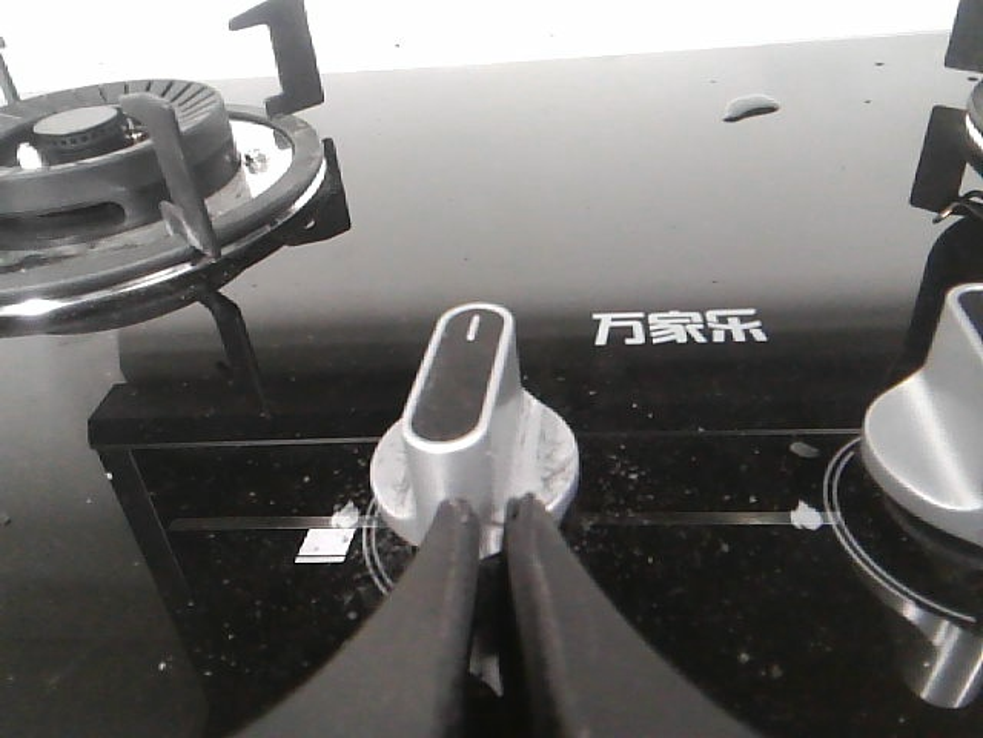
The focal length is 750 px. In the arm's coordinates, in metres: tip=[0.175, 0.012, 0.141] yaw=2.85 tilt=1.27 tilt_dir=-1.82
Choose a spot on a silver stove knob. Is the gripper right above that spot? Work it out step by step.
Silver stove knob: pixel (469, 409)
Going straight down, the gripper lands at: (508, 673)
Error right in the image ≈ -0.004 m
Error up in the image ≈ 0.029 m
Image right, in the arm's axes = (cos(yaw), sin(yaw)) = (cos(2.85), sin(2.85)) = (-0.958, 0.287)
Image up, in the arm's axes = (-sin(yaw), cos(yaw)) = (-0.287, -0.958)
Move = error right × image right + error up × image up = -0.004 × (-0.958, 0.287) + 0.029 × (-0.287, -0.958) = (-0.004, -0.029) m
Goal = tip + move = (0.175, 0.012) + (-0.004, -0.029) = (0.171, -0.017) m
Length of the move = √((-0.004)² + (-0.029)²) = 0.029 m
Lined up (within 0.02 m)? 0.029 ≥ 0.02, so no
